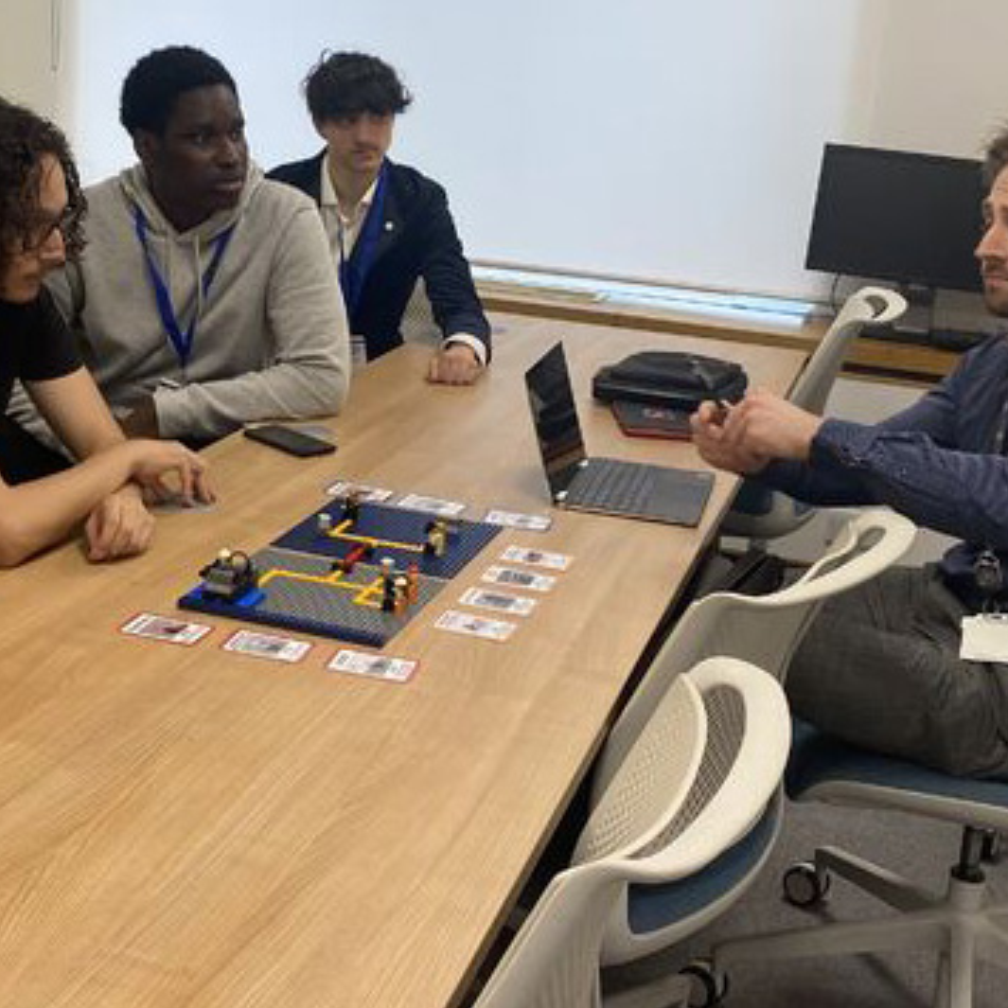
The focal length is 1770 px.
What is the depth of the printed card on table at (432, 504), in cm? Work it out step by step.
Edges: (400, 500), (464, 513)
Real size ≈ 10.1 cm
Size in the image = √((464 - 400)² + (513 - 500)²) = 65 px
Distance from the camera = focal length × real size / size in the image = 1770 × 10.1 / 65 = 275.0 cm
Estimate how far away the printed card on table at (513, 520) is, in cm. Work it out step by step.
Edges: (485, 516), (550, 525)
Real size ≈ 9.9 cm
Size in the image = √((550 - 485)² + (525 - 516)²) = 66 px
Distance from the camera = focal length × real size / size in the image = 1770 × 9.9 / 66 = 265.5 cm
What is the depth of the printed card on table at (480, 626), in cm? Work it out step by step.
Edges: (436, 617), (513, 633)
Real size ≈ 9.6 cm
Size in the image = √((513 - 436)² + (633 - 617)²) = 79 px
Distance from the camera = focal length × real size / size in the image = 1770 × 9.6 / 79 = 215.1 cm
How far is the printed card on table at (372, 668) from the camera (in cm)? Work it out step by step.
Edges: (330, 658), (414, 673)
Real size ≈ 9.7 cm
Size in the image = √((414 - 330)² + (673 - 658)²) = 85 px
Distance from the camera = focal length × real size / size in the image = 1770 × 9.7 / 85 = 202.0 cm
